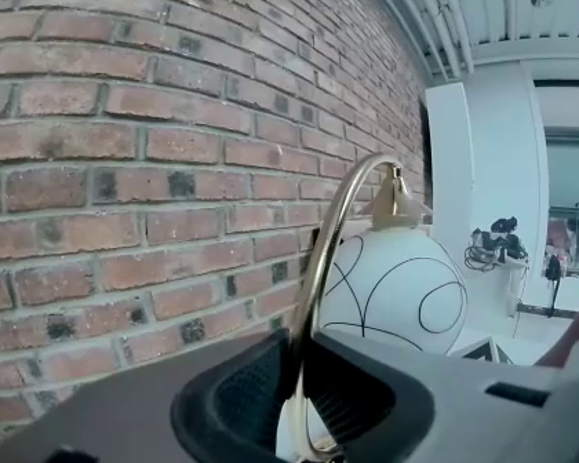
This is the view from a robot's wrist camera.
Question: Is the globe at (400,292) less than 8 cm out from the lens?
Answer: No

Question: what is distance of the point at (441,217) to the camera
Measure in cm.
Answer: Roughly 115.2 cm

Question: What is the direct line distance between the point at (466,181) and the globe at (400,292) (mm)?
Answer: Roughly 1386 mm

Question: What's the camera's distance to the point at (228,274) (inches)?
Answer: Roughly 13.5 in

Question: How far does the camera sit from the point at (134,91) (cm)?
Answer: Roughly 21.3 cm

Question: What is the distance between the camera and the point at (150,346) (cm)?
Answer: Roughly 25.7 cm

